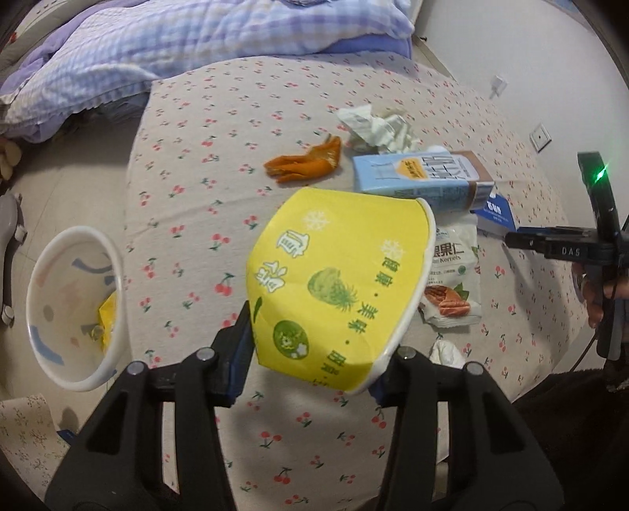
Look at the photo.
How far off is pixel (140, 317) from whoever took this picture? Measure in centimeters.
16.2 cm.
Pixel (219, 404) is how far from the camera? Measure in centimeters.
Depth: 6.5 cm.
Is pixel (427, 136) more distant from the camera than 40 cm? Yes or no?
no
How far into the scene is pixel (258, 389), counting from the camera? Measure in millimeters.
Its depth is about 146 mm.
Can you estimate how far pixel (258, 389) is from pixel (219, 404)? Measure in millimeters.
Estimated: 93 mm.
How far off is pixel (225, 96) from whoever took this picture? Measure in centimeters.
Pixel (225, 96) sits about 26.2 cm away.
